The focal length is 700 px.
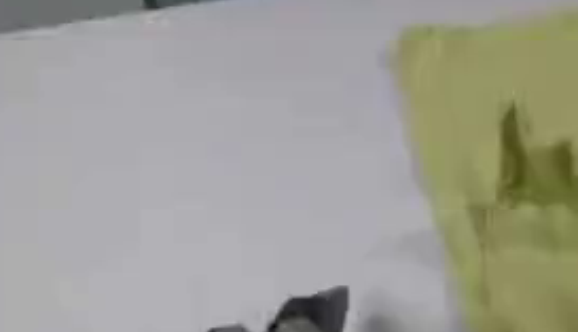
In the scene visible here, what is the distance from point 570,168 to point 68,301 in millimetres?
211

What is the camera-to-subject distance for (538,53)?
0.386 metres

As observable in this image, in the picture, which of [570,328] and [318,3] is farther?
[318,3]

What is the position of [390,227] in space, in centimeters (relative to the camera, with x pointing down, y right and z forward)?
(2.5, 4.3, 28.9)

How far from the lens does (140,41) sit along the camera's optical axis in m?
0.549

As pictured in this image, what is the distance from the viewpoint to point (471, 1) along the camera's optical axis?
0.480 m

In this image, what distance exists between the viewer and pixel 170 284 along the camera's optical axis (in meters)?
0.294

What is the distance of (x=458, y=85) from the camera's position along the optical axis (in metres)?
0.375

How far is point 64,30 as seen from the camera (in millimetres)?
606

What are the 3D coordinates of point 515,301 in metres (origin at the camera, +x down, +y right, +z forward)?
(0.047, 0.077, 0.232)

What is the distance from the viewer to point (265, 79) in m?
0.444

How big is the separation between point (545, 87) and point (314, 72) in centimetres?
14.7

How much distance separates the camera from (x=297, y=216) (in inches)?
12.35

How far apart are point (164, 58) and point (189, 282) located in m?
0.253

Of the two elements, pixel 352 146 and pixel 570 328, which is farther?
pixel 352 146

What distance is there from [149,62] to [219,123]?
0.123 meters

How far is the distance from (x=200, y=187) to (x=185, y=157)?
0.034 metres

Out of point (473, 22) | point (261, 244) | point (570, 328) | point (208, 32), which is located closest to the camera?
point (570, 328)

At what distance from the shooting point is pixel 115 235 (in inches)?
13.18

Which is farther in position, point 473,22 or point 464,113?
point 473,22

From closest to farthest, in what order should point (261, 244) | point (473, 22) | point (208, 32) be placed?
point (261, 244) < point (473, 22) < point (208, 32)

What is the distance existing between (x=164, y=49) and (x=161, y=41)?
21 mm

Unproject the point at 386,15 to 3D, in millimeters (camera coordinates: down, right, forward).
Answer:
(-106, 69, 488)
